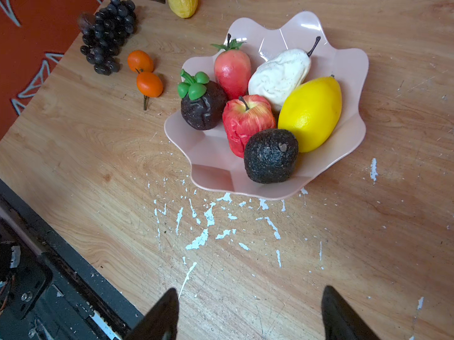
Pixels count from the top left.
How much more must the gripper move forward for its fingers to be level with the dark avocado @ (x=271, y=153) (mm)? Something like 121 millimetres.
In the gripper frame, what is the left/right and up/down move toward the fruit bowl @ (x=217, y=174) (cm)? It's 3.9 centimetres to the left and 2.6 centimetres down in the gripper's frame.
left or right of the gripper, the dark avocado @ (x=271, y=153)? The answer is right.
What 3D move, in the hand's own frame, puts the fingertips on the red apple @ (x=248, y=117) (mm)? In the tool frame, the offset from the fingertips to the red apple @ (x=248, y=117) is 1 millimetre to the right, 38 millimetres up and 184 millimetres forward.
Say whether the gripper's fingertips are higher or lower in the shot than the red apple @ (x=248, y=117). In the shot, the gripper's fingertips appear lower than the red apple @ (x=248, y=117).
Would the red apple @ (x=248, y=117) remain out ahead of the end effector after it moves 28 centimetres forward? Nope
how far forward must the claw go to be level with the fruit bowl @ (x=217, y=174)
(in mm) Looks like 176 millimetres.
